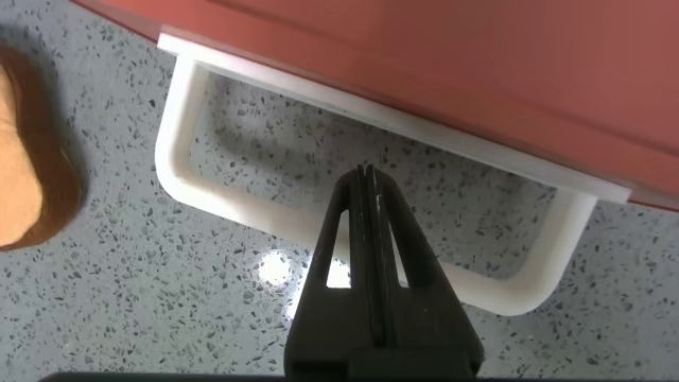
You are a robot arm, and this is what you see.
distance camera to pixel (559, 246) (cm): 11.5
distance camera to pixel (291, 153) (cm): 16.3
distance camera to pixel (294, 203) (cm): 16.6
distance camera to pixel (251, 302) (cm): 17.4
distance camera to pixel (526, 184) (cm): 15.7
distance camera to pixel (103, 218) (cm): 17.5
